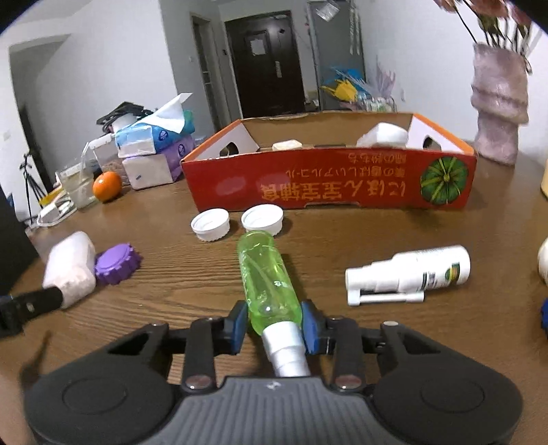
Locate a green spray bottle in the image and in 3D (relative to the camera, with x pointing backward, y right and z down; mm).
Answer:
(267, 277), at (-141, -4, 17)

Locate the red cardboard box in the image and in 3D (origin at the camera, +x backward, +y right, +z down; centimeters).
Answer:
[328,185], at (-24.8, 5.5, -6.2)

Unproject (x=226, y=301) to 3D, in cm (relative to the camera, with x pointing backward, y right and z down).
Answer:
(-19.1, -3.7, 4.1)

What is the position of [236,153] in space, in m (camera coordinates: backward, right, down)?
(-0.380, -0.060, -0.147)

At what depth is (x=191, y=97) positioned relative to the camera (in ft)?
8.104

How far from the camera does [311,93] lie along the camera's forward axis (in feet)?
12.438

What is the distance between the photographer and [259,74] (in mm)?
3706

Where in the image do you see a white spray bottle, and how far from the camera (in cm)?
(411,274), 15.2 cm

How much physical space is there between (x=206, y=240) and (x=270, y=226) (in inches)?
2.75

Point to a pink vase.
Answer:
[496, 105]

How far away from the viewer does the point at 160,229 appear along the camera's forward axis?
0.295 m

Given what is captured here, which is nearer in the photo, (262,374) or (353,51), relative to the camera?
(262,374)

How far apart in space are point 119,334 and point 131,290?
5.1 centimetres

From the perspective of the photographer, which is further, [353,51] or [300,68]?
[300,68]

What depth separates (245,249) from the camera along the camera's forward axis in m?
0.164

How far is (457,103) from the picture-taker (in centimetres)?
75.7

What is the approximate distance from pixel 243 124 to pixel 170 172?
159mm

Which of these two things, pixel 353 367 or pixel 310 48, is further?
pixel 310 48

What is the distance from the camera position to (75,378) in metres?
0.045

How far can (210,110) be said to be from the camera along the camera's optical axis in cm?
305.8

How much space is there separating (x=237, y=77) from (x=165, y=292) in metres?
4.713
